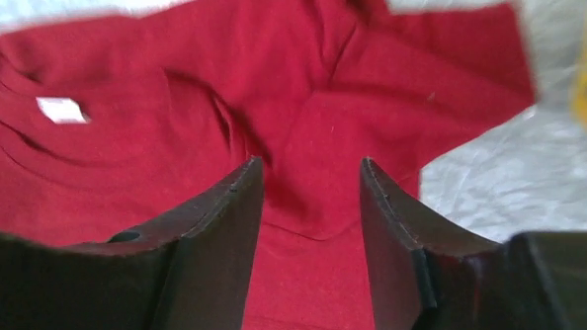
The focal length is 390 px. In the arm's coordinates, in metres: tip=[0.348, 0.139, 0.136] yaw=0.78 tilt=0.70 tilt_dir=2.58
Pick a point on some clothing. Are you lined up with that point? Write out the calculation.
Clothing: pixel (291, 67)
Going straight down, the gripper lands at: (350, 114)
Gap right in the image: about -0.041 m
Gap up in the image: about 0.031 m
Image right, in the arm's axes = (cos(yaw), sin(yaw)) = (cos(0.78), sin(0.78)) = (0.711, 0.703)
Image up, in the arm's axes = (-sin(yaw), cos(yaw)) = (-0.703, 0.711)
Move = gap right * image right + gap up * image up = -0.041 * (0.711, 0.703) + 0.031 * (-0.703, 0.711) = (-0.051, -0.007) m
Target = tip + move = (0.348, 0.139) + (-0.051, -0.007) = (0.297, 0.132) m
Distance to move = sqrt((-0.051)^2 + (-0.007)^2) = 0.051 m
Lined up (within 0.02 m)? 0.051 >= 0.02, so no
